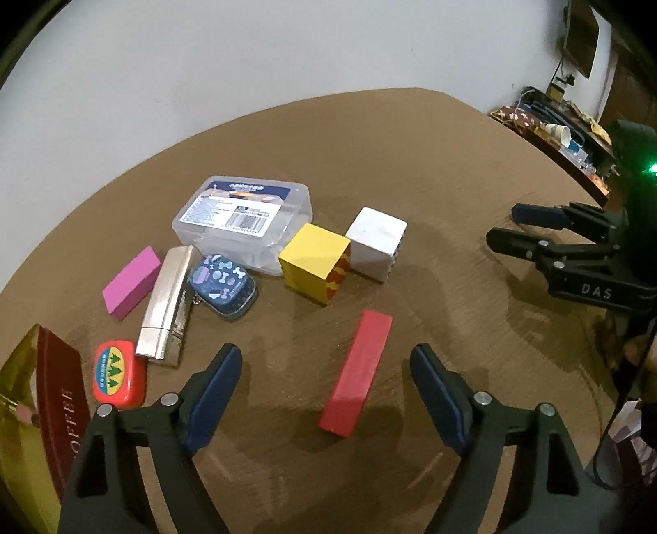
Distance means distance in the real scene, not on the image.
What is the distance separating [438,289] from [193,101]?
1.347 ft

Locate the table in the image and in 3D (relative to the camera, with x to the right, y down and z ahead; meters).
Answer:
(452,164), at (0.142, -0.129, 0.245)

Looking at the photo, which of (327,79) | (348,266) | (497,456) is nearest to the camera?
(497,456)

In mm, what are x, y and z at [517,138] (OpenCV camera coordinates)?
(361, -265, 326)

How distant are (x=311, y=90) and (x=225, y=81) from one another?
5.90 inches

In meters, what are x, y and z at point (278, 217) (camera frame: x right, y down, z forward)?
(-0.032, -0.039, 0.157)

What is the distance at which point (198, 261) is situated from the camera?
6.60 inches

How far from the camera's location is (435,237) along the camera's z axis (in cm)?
18.5

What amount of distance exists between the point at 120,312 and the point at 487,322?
26.6 centimetres

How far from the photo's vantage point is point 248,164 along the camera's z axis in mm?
242

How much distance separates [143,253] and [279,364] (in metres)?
0.142

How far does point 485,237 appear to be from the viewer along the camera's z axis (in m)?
0.186

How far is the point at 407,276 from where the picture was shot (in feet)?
0.542

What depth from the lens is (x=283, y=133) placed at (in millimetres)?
280

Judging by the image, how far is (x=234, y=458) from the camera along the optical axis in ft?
0.343

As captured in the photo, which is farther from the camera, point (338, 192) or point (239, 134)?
point (239, 134)

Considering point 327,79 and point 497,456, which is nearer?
point 497,456

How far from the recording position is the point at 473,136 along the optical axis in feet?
0.975
